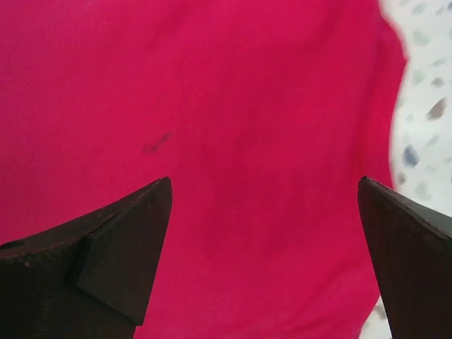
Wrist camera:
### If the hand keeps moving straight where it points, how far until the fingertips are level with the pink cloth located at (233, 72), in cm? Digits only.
18.2

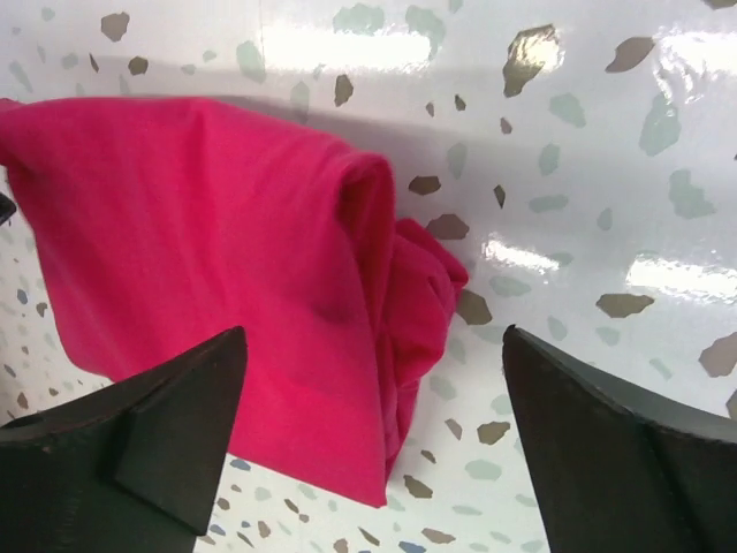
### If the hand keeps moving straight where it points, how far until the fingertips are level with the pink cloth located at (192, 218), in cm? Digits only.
6.2

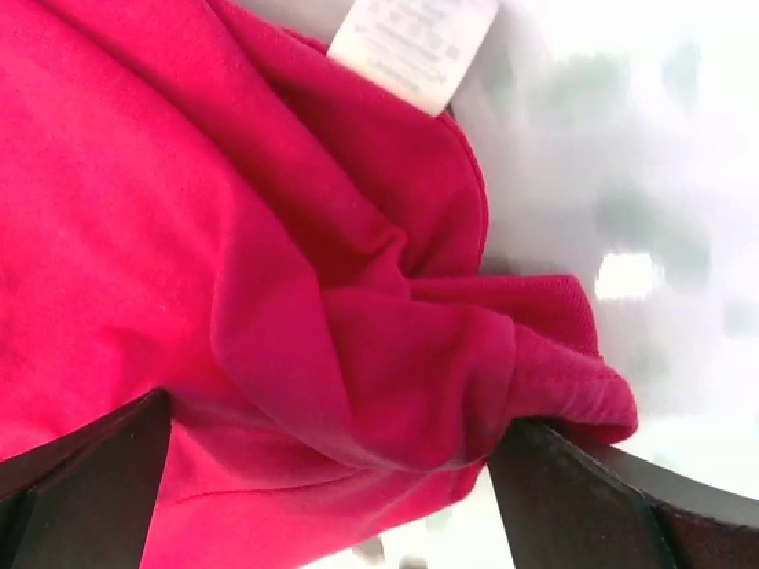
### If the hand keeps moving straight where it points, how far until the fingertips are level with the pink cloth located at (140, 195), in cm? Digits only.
2.5

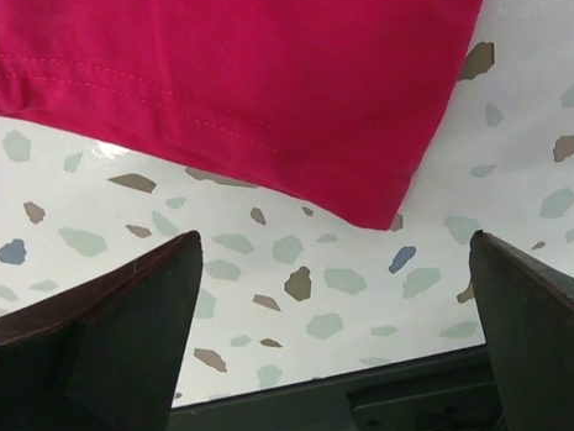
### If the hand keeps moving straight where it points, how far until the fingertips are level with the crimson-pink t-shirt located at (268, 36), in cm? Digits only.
4.8

